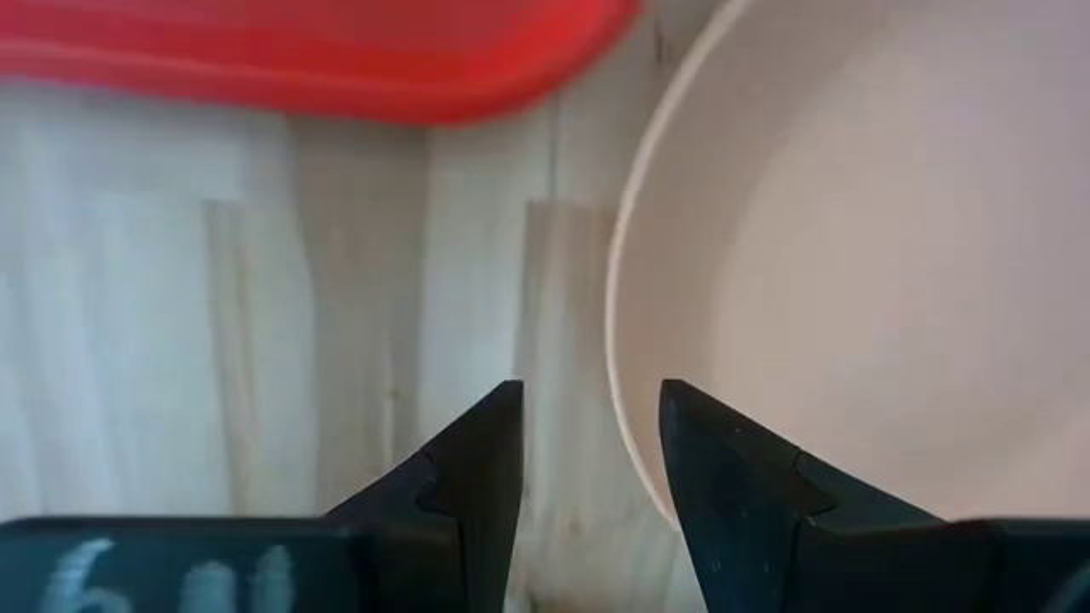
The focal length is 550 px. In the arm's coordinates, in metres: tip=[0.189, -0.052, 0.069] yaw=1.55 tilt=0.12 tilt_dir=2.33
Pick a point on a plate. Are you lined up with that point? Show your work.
Plate: at (852, 256)
Going straight down, the gripper lands at: (557, 302)
Error right in the image: about 0.108 m
Error up in the image: about 0.013 m
Image right, in the arm's axes = (cos(yaw), sin(yaw)) = (cos(1.55), sin(1.55)) = (0.021, 1.000)
Image up, in the arm's axes = (-sin(yaw), cos(yaw)) = (-1.000, 0.021)
Move = error right * image right + error up * image up = 0.108 * (0.021, 1.000) + 0.013 * (-1.000, 0.021) = (-0.011, 0.108) m
New position = tip + move = (0.189, -0.052) + (-0.011, 0.108) = (0.178, 0.056) m
Length of the move = sqrt((-0.011)^2 + 0.108^2) = 0.109 m
Lined up (within 0.02 m)? 0.109 >= 0.02, so no
